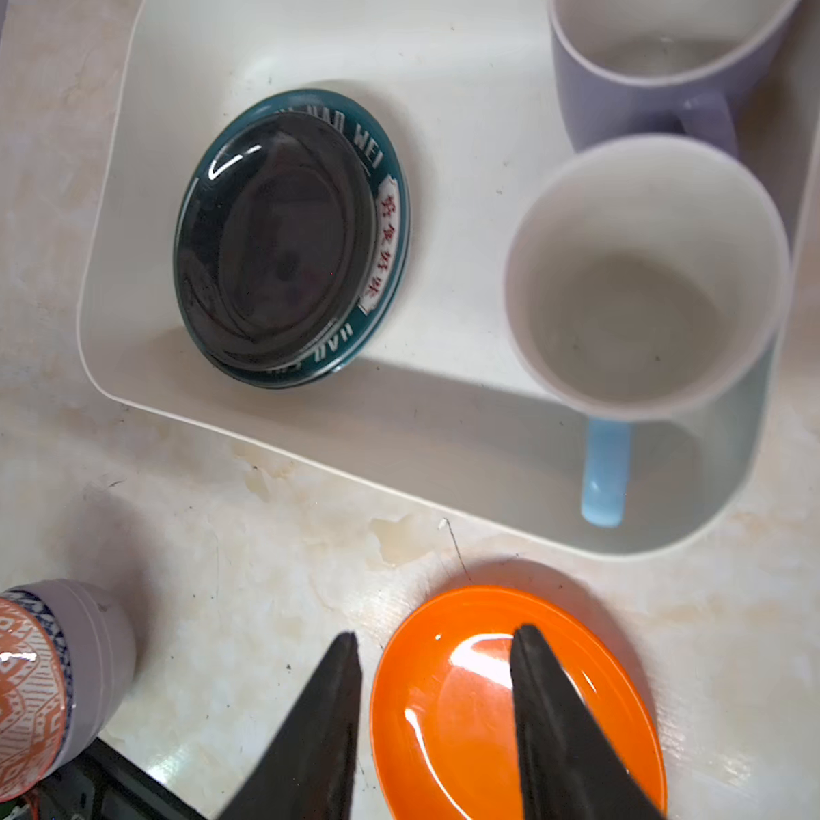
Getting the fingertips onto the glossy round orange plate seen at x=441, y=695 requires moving 0.5 centimeters to the right, 17.9 centimeters down and 10.1 centimeters forward.
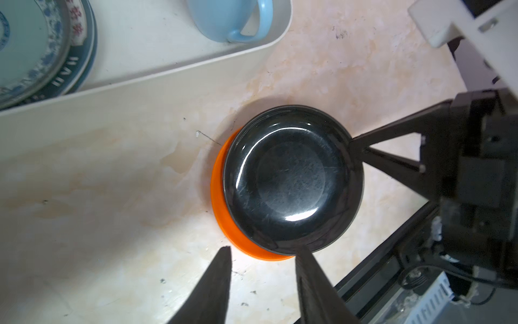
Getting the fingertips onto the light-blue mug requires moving 3.9 centimeters to the left, 12.3 centimeters up and 16.6 centimeters forward.
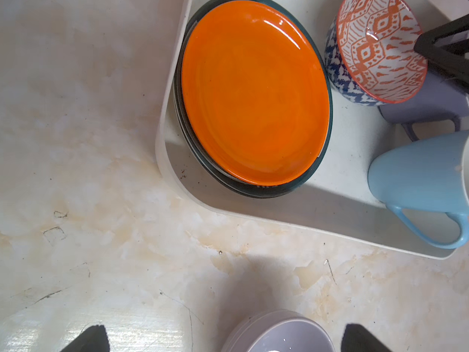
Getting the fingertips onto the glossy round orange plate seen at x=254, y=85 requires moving 3.5 centimeters to the right, 7.3 centimeters up and 19.1 centimeters forward.
